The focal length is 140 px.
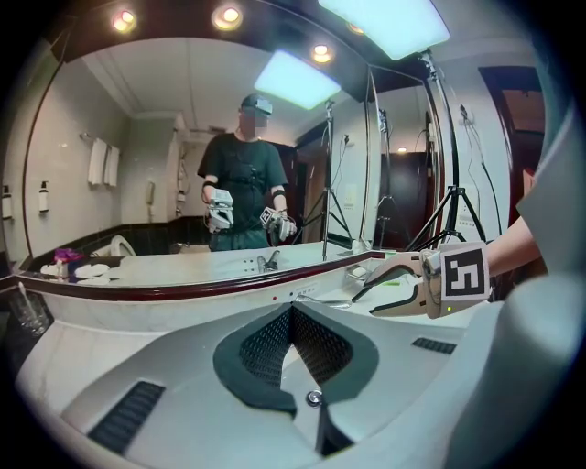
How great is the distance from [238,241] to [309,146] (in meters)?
1.515

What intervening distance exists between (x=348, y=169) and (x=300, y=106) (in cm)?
57.3

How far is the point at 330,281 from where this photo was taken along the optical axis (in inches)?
18.30

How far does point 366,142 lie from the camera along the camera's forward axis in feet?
2.753

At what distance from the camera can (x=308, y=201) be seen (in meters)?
1.859

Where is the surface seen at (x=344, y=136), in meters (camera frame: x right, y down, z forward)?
(0.440, -0.795, 0.958)

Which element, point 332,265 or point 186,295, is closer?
point 186,295

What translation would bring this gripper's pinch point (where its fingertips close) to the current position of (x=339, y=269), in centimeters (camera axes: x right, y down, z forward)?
(16.4, 8.1, 36.2)

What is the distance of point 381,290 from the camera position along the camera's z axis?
1.583 feet

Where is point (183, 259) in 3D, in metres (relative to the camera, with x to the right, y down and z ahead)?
(-0.614, 0.156, 0.665)

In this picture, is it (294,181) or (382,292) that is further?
(294,181)

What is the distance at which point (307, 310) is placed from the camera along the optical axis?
9.2 centimetres

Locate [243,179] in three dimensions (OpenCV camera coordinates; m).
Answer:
(-0.294, -0.322, 0.789)

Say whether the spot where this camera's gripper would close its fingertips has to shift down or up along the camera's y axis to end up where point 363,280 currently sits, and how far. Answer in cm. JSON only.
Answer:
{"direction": "down", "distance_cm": 11.7}

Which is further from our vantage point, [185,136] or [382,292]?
[185,136]

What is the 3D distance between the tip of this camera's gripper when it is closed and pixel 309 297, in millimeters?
357

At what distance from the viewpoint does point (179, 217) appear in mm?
1645

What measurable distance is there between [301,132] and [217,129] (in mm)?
1164

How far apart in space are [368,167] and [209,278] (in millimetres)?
1153

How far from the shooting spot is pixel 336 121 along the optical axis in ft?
3.393

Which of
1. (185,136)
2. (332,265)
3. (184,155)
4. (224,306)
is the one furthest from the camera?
(184,155)

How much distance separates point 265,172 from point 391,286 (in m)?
0.952

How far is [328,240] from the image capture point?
1.185 m

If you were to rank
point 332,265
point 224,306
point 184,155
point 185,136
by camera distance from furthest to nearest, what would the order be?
point 184,155
point 185,136
point 332,265
point 224,306

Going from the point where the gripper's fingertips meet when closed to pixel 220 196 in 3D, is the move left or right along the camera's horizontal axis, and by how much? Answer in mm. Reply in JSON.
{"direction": "left", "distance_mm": 308}

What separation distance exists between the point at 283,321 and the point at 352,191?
106.4 cm

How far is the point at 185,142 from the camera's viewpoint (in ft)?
4.725
